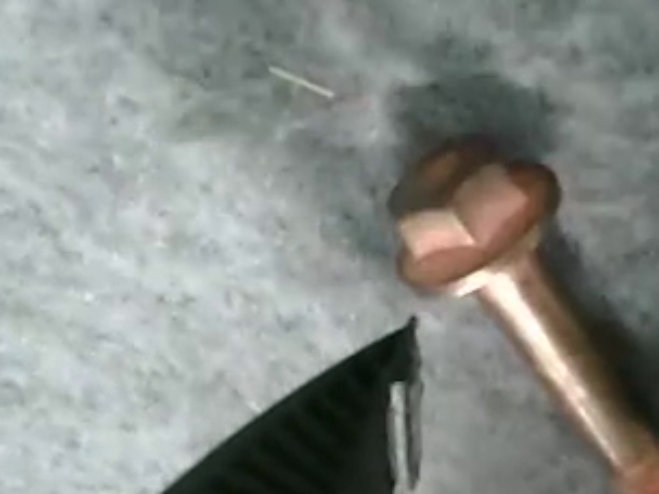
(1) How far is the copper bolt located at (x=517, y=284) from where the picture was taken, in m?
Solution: 0.104 metres
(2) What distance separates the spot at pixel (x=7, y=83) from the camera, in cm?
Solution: 12.4 centimetres
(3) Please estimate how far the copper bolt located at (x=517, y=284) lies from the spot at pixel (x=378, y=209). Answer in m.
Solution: 0.019 metres
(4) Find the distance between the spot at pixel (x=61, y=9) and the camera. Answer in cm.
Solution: 11.4 centimetres
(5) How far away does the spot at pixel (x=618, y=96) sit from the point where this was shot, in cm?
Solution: 8.9 centimetres
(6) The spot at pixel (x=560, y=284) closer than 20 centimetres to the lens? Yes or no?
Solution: yes
